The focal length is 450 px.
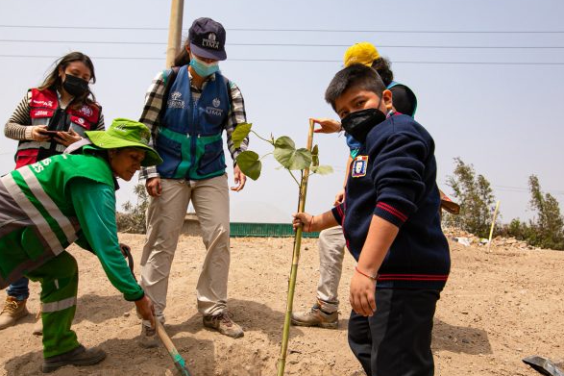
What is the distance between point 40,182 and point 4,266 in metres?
0.51

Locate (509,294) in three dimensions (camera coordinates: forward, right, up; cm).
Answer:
(444, 220, -104)

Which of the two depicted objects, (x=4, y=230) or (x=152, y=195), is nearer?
(x=4, y=230)

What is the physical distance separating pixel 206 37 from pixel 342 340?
2361mm

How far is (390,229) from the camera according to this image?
5.62ft

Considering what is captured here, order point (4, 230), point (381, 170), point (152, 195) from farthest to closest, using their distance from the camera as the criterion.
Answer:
point (152, 195), point (4, 230), point (381, 170)

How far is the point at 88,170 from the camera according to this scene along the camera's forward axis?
92.9 inches

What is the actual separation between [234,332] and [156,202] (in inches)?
42.6

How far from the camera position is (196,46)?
3.14 metres

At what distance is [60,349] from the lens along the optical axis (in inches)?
108

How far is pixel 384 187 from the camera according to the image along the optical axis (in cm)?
176

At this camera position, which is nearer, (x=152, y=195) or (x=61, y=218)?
(x=61, y=218)

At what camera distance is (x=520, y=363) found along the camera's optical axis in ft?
10.0

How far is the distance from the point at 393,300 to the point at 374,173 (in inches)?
20.4

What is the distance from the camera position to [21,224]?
2.38m

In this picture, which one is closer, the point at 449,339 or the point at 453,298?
the point at 449,339

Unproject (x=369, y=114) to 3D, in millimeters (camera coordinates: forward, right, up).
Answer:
(2006, 383, 321)

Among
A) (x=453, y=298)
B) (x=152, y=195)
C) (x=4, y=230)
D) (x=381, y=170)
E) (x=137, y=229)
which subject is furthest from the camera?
(x=137, y=229)

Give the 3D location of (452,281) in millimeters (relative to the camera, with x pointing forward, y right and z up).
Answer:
(4969, 1851, -1020)

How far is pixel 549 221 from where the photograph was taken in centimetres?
1097

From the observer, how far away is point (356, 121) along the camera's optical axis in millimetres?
2022

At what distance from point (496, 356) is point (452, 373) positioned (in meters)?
0.52

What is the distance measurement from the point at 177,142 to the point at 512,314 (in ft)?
10.4
